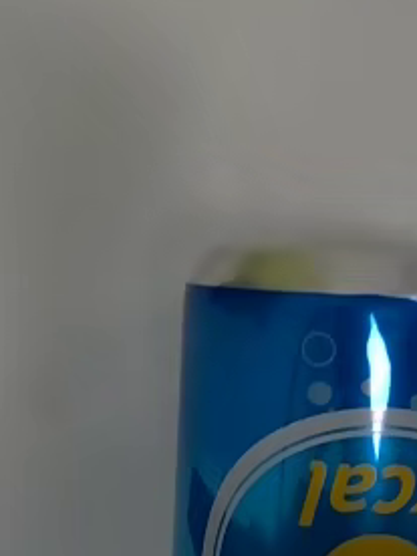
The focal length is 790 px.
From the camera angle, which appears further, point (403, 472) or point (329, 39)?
point (329, 39)

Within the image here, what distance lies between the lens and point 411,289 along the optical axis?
0.326 feet

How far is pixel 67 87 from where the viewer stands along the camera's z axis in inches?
6.28

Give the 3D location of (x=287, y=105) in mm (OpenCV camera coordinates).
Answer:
(15, -33, 151)

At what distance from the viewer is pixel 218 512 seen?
108 mm

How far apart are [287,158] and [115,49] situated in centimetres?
4.0

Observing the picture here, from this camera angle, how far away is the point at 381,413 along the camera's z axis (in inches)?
3.89

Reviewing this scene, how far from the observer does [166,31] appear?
155 millimetres

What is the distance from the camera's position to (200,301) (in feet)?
0.373

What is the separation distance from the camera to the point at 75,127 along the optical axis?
0.522 ft

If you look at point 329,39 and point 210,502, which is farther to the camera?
point 329,39

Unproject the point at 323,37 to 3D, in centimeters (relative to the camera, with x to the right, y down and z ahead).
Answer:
(2.2, -4.6, 14.9)

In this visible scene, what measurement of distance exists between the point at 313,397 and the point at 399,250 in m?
0.054

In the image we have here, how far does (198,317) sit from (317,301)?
2.1 centimetres

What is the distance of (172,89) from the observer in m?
0.155

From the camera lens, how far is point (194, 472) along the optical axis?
113mm

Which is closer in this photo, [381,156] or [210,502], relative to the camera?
[210,502]

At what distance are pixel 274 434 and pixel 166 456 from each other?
56 mm

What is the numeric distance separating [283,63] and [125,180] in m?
0.038

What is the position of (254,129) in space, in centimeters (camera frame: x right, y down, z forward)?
(0.9, -2.8, 15.2)
